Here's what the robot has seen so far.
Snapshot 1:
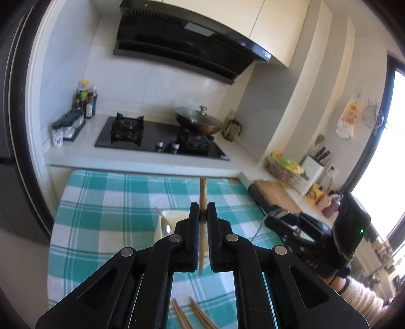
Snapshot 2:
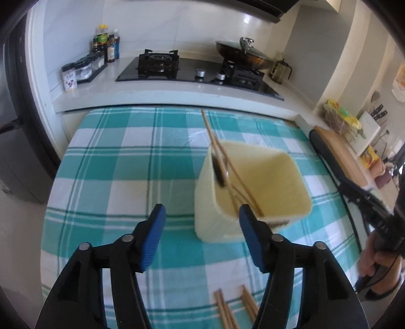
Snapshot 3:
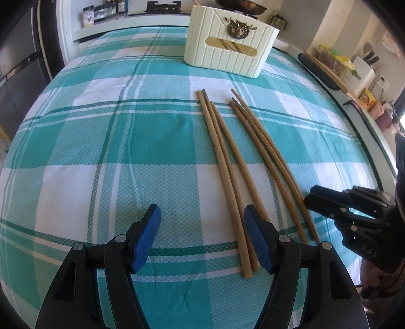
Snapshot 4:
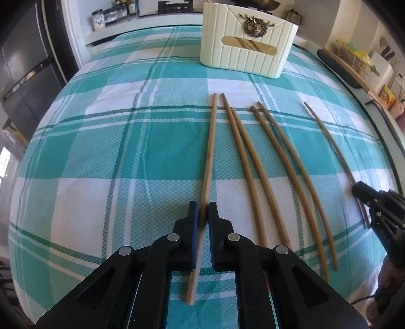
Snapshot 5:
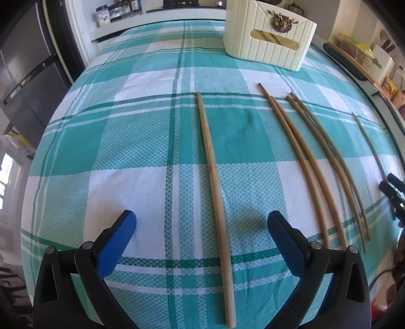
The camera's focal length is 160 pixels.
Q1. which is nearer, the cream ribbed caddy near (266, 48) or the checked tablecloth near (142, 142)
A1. checked tablecloth

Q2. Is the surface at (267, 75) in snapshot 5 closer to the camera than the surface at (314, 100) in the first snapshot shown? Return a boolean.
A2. true

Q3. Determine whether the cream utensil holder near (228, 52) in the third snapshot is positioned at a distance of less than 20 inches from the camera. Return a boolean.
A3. true

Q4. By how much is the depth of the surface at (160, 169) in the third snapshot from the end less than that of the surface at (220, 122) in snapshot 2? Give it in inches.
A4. 13.5

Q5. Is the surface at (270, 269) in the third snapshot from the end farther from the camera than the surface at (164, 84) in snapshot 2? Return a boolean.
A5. false

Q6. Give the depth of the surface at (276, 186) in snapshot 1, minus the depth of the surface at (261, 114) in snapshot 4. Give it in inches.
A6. 25.3

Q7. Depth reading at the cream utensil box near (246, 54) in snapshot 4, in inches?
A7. 8.1

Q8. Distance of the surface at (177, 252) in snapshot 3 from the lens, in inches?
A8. 4.3

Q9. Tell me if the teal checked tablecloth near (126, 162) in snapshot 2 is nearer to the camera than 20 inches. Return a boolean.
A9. true

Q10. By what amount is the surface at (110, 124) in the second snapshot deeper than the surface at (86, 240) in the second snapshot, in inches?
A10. 7.4

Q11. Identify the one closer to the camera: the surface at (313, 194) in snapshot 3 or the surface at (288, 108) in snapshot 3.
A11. surface at (313, 194) in snapshot 3

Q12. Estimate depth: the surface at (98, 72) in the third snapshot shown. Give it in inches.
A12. 8.2

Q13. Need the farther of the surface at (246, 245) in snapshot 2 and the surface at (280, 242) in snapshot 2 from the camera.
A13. surface at (246, 245) in snapshot 2

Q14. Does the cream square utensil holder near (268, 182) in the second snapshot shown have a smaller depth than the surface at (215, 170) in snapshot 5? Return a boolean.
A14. false

